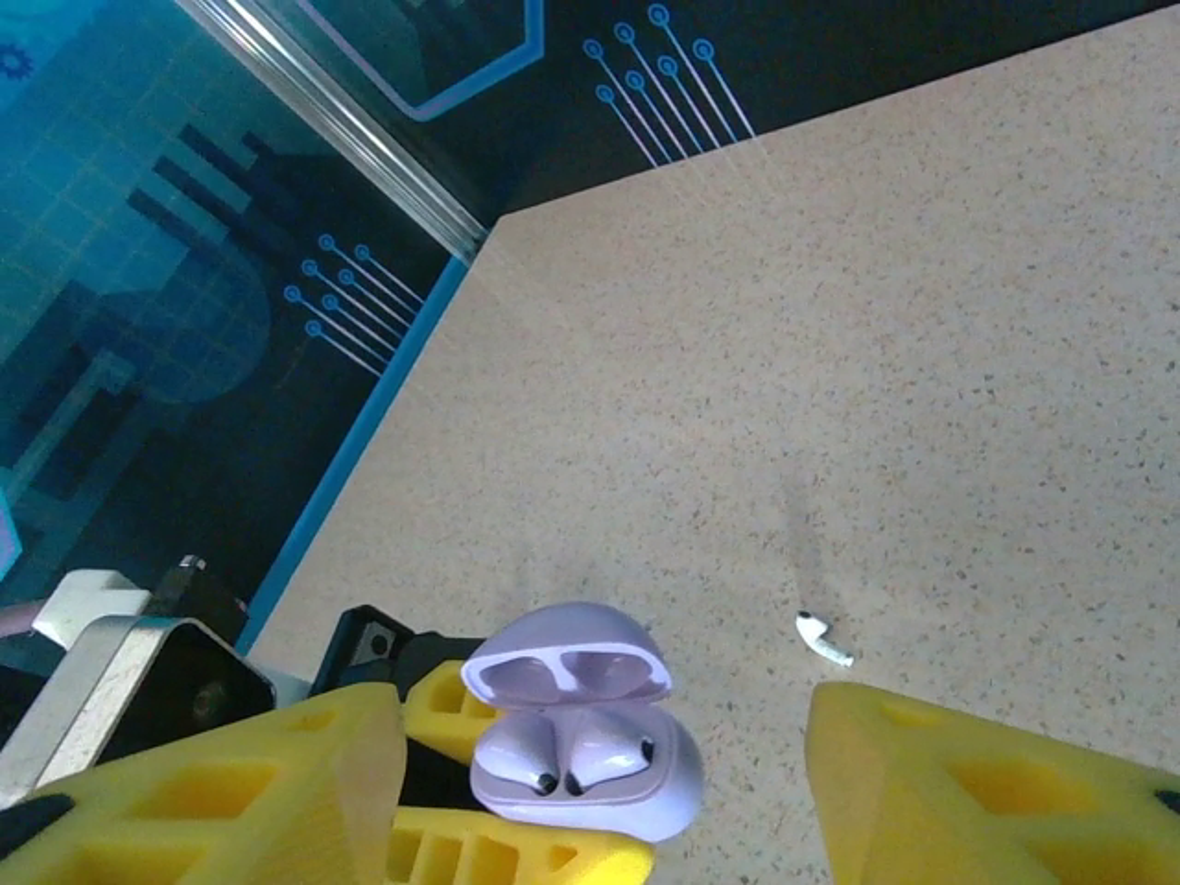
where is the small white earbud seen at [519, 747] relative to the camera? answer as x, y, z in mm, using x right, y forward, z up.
(-15, 145, -60)
